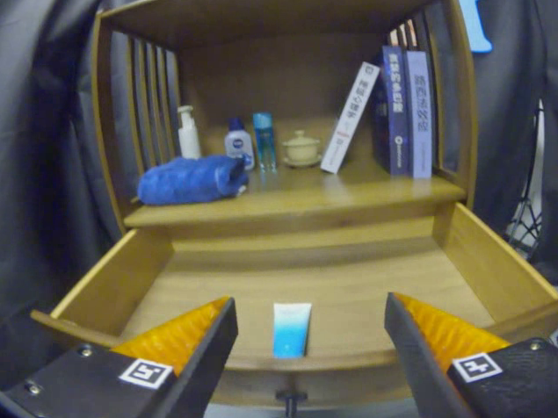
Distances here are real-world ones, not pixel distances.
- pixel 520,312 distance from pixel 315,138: 0.605 m.
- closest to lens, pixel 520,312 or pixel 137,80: Pixel 520,312.
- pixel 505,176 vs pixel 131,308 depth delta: 0.434 m.
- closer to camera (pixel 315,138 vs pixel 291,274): Pixel 291,274.
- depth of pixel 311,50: 0.601 m.
